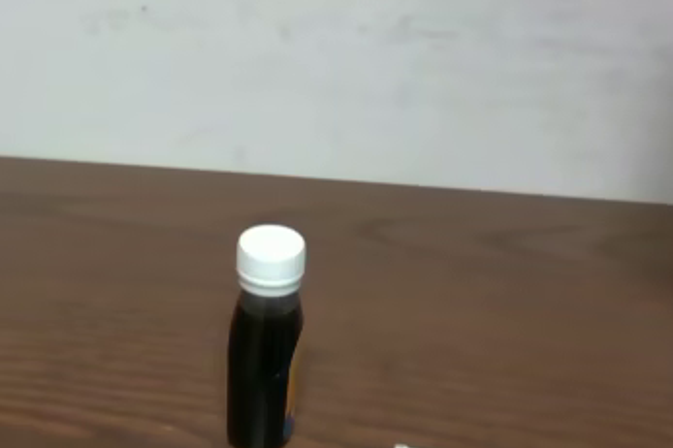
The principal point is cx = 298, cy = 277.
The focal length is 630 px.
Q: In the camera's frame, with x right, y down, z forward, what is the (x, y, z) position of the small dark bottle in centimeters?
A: -1.5, 2.1, 27.9
